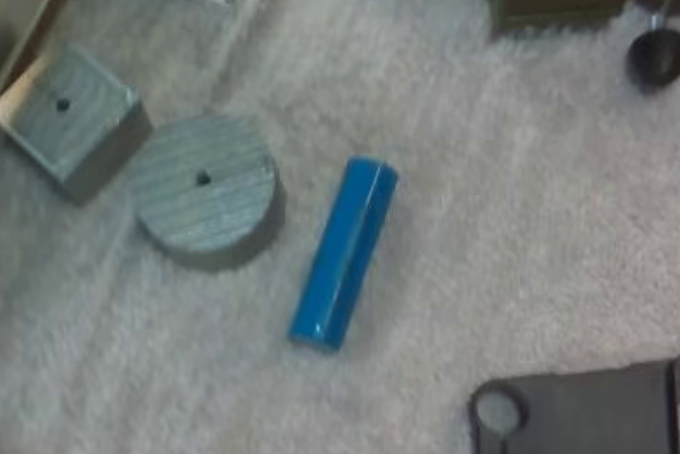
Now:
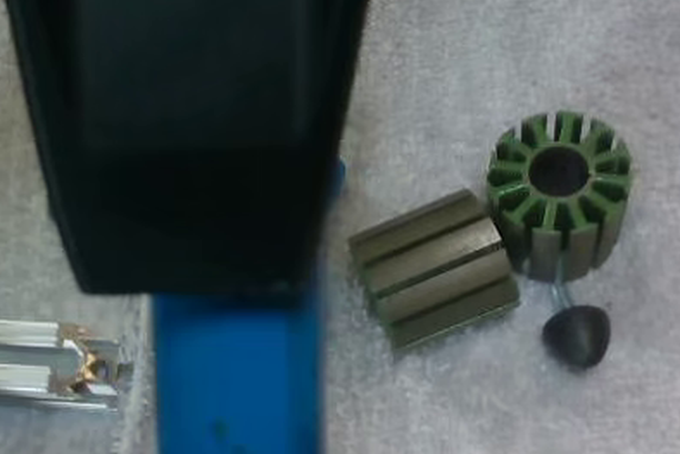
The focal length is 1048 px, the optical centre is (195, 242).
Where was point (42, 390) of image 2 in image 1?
out of view
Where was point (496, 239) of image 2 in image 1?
out of view
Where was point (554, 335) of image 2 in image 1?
[640, 50]
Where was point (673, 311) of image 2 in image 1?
out of view
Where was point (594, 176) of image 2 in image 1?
out of view
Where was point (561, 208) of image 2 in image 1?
out of view
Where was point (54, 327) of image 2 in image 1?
out of view
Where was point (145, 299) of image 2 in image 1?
out of view
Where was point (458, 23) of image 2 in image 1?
out of view
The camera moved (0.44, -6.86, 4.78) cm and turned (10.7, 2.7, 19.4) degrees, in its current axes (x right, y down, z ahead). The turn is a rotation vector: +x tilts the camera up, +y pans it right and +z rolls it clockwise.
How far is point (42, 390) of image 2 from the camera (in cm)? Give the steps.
Same point in image 1: out of view, so can't triangulate
Estimated depth ≈ 34.6 cm
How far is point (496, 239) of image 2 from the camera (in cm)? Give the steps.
Same point in image 1: out of view, so can't triangulate
Estimated depth ≈ 31.0 cm
